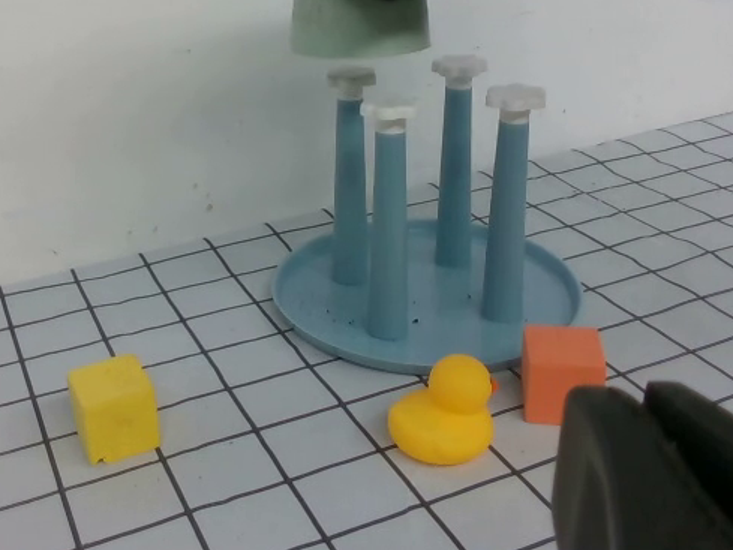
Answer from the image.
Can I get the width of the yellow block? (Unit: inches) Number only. 1.5
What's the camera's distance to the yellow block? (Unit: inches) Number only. 16.7
